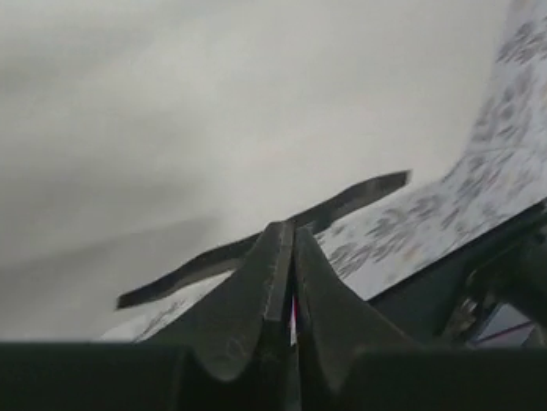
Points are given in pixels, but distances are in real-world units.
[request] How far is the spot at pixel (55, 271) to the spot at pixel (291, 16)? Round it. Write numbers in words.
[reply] Ten centimetres.
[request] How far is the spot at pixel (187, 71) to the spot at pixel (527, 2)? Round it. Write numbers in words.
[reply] Nineteen centimetres.
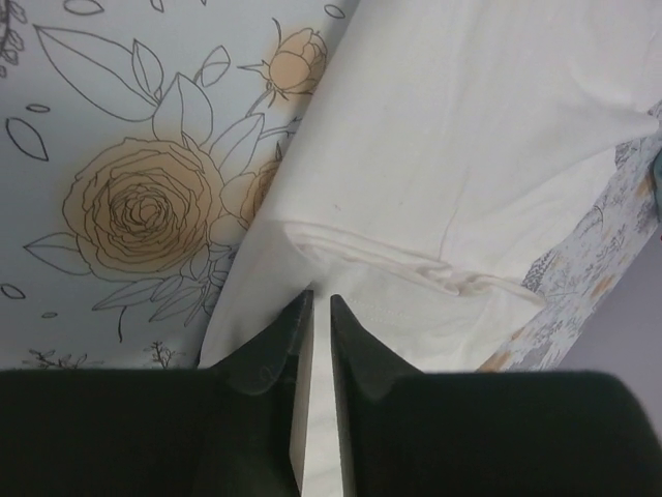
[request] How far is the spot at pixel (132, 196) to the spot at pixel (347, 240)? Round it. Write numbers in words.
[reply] Eight centimetres.
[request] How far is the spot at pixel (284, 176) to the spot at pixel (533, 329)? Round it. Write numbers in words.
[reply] Forty centimetres.
